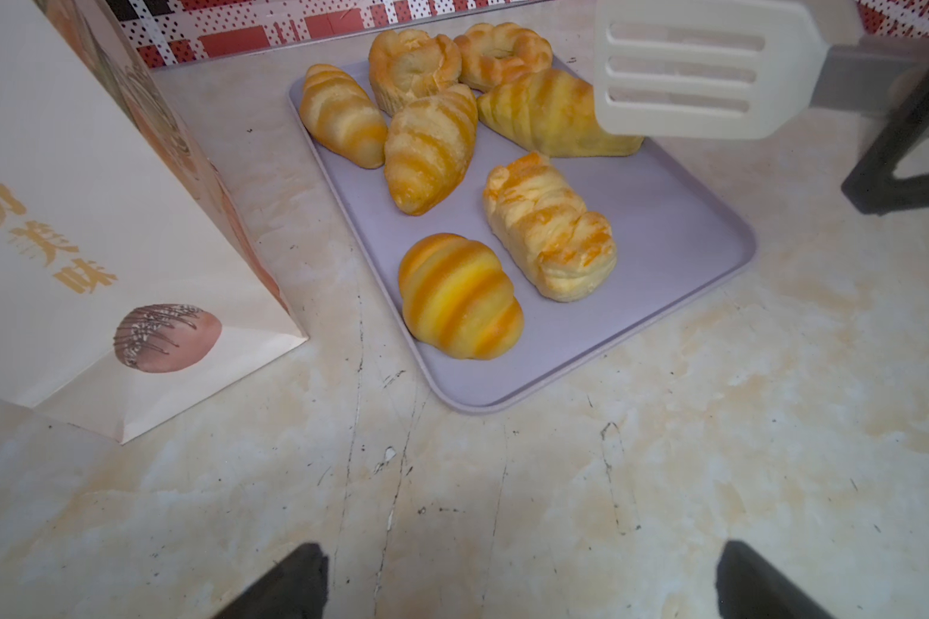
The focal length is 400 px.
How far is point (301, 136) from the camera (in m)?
0.36
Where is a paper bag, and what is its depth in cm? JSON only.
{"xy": [113, 306], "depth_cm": 17.6}
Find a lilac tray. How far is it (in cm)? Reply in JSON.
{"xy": [685, 242], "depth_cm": 31.4}
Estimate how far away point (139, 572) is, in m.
0.19
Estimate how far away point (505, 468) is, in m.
0.23
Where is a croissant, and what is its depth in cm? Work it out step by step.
Position in the image: (343, 121)
Opposite edges: (320, 142), (367, 95)
Size in the image = sqrt((367 - 320)**2 + (142 - 95)**2) = 66 px
True size ~ 5.4 cm
Depth = focal length * true size / size in the image = 400 * 5.4 / 66 = 32.7 cm
